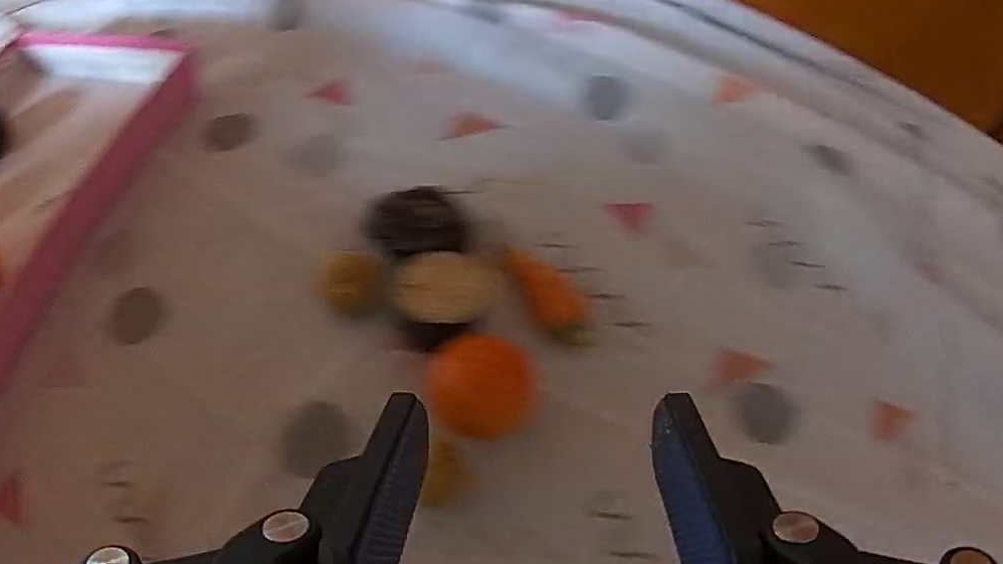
Suppose a robot drags the pink-rimmed shallow box @ (85, 106) a little to the left. Relative to the image, is that away from the centre or toward the centre?
Answer: away from the centre
If the items were listed from top to bottom as they appear in the image, would the dark round fruit @ (414, 219) come before the orange @ (476, 378)?
Answer: yes
